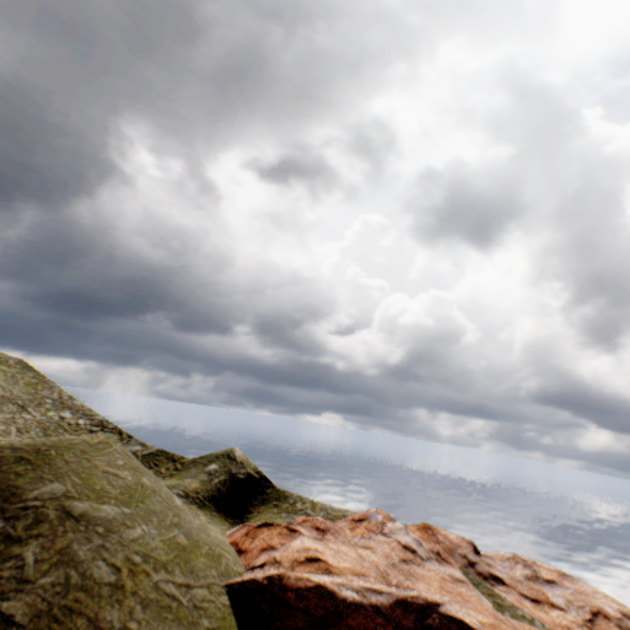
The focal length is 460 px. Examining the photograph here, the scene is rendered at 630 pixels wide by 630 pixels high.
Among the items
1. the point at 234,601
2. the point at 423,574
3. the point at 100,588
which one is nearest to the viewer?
the point at 100,588

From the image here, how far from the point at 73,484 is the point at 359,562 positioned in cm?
1534

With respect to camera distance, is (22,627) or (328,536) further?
(328,536)

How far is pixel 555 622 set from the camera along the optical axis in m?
33.8

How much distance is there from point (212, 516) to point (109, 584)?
2019 cm

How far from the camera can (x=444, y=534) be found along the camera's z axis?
37781 millimetres

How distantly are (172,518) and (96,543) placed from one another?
4.44 m

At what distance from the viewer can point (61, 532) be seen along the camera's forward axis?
18724mm

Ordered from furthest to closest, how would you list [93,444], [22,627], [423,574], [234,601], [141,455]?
[141,455] → [423,574] → [93,444] → [234,601] → [22,627]

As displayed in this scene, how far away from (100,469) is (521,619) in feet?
96.8

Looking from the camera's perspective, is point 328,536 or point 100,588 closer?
point 100,588

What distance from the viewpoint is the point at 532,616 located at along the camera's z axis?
3281 cm

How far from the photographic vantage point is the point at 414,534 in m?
33.5

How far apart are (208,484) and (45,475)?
21.5 m

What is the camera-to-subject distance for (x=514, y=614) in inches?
1273

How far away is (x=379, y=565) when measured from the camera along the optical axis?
2739 centimetres

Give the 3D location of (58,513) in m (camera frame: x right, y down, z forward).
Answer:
(-9.51, 7.49, 19.43)

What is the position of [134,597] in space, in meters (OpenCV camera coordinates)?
(-6.25, 10.07, 18.14)

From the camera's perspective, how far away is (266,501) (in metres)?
40.9

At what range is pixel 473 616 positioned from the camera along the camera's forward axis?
24.9 meters

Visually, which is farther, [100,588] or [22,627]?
[100,588]

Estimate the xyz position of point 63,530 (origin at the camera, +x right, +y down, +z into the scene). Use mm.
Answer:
(-9026, 7871, 18784)

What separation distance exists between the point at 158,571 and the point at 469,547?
27321 millimetres
